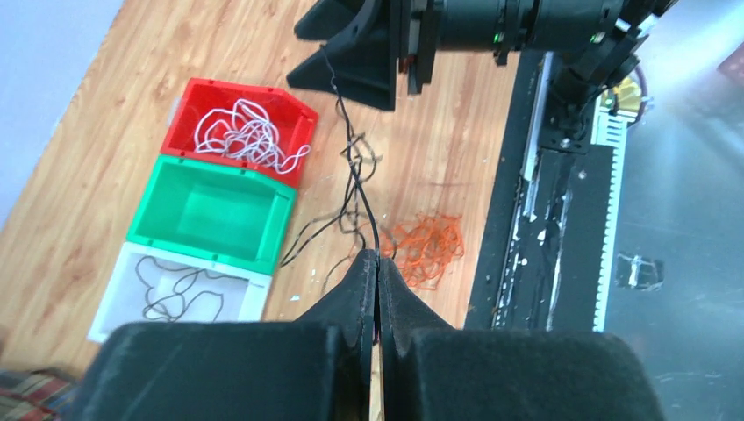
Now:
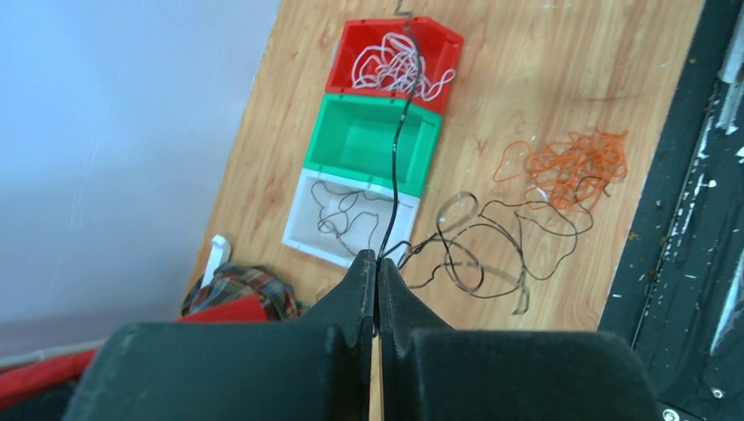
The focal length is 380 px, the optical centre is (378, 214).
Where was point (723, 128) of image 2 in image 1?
[527, 216]
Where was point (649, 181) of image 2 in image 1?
[480, 258]
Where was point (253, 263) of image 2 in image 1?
[36, 365]
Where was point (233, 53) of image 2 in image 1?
[27, 89]
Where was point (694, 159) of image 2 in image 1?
[510, 240]
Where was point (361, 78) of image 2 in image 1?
[207, 142]
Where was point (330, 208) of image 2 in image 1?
[160, 287]
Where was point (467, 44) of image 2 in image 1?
[321, 120]
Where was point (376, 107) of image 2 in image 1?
[223, 175]
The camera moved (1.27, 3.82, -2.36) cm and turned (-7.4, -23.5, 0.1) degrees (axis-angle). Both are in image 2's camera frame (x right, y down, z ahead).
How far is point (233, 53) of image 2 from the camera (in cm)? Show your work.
Match in image 1: (27, 89)
Lens distortion: small
Corrected for the turn = (27, 89) rotated by (7.4, 23.5, -0.1) degrees = (237, 68)
Shift in y = 68 - 53 = 15 px
Pixels from centre = 68 - 214 = -146 px
Depth = (focal length · move down - pixels from centre · move ahead) / shift = (380 · 3.82 - (-146) · (-2.36)) / 15 = (1451.6 - 344.56) / 15 = 1107.04 / 15 = 73.8 cm
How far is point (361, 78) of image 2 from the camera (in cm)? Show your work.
Match in image 1: (207, 142)
Lens distortion: small
Corrected for the turn = (207, 142) rotated by (7.4, 23.5, -0.1) degrees = (371, 98)
Shift in y = 98 - 78 = 20 px
Pixels from centre = 98 - 214 = -116 px
Depth = (focal length · move down - pixels from centre · move ahead) / shift = (380 · 3.82 - (-116) · (-2.36)) / 20 = (1451.6 - 273.76) / 20 = 1177.84 / 20 = 58.9 cm
